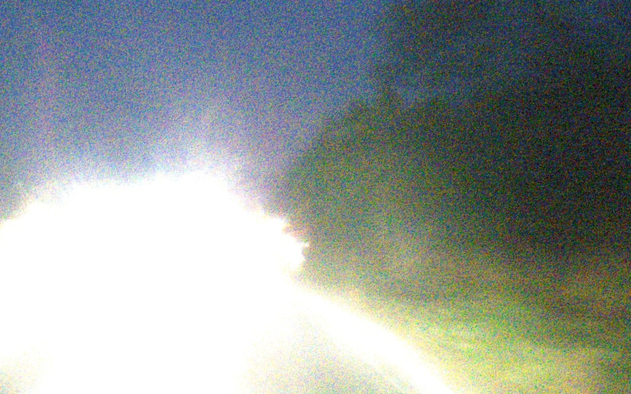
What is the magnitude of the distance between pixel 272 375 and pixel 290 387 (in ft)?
2.77

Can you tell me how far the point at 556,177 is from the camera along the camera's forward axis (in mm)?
21259

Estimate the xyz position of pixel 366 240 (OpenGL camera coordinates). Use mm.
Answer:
(2075, -1687, -36947)

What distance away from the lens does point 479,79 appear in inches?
845

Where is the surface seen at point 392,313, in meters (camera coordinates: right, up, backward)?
(1.27, -1.82, -14.77)

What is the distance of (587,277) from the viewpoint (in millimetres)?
17469

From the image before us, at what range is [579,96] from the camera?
20.0 metres

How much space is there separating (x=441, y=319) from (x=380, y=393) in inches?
173

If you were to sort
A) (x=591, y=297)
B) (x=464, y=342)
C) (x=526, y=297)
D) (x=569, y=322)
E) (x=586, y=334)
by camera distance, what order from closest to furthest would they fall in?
(x=464, y=342) → (x=586, y=334) → (x=569, y=322) → (x=591, y=297) → (x=526, y=297)

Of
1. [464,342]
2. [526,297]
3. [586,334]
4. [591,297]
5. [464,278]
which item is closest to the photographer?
[464,342]

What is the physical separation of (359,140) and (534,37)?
10795 millimetres

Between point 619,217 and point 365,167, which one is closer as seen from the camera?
point 619,217

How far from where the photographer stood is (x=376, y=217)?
111ft

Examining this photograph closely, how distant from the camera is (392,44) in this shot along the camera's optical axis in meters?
21.9

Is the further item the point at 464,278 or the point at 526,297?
the point at 464,278

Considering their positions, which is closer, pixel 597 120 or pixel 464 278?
pixel 597 120

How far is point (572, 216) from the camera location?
20200mm

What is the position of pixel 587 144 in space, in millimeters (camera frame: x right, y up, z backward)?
(5245, 958, -17825)

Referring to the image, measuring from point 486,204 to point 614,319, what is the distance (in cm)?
1674

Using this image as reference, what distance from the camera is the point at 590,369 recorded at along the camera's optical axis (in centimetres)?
851

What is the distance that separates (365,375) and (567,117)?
1191cm

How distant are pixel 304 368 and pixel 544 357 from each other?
2.57 m

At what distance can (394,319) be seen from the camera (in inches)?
530
